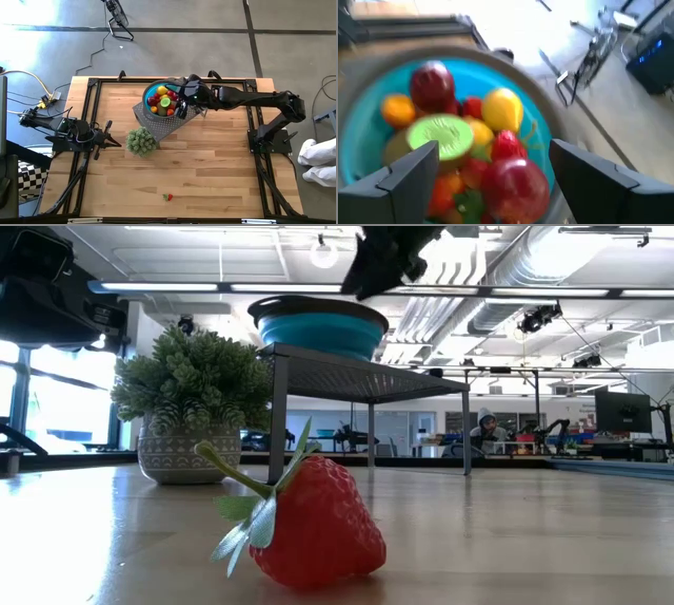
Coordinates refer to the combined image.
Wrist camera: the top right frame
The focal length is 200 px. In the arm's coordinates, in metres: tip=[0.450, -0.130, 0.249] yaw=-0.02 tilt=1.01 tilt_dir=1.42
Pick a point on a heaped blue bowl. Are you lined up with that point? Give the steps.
Heaped blue bowl: at (357, 149)
Spot straight below the gripper: (479, 177)
Offset right in the picture ≈ -0.094 m
Offset up in the picture ≈ 0.019 m
Picture right, in the arm's axes = (cos(yaw), sin(yaw)) = (cos(-0.02), sin(-0.02)) = (1.000, -0.020)
Picture up, in the arm's axes = (-sin(yaw), cos(yaw)) = (0.020, 1.000)
Move = offset right * picture right + offset up * picture up = -0.094 * (1.000, -0.020) + 0.019 * (0.020, 1.000) = (-0.094, 0.021) m
Target = tip + move = (0.450, -0.130) + (-0.094, 0.021) = (0.356, -0.109) m
Distance to move = sqrt((-0.094)^2 + 0.021^2) = 0.096 m
Lined up (within 0.02 m)? 0.096 >= 0.02, so no
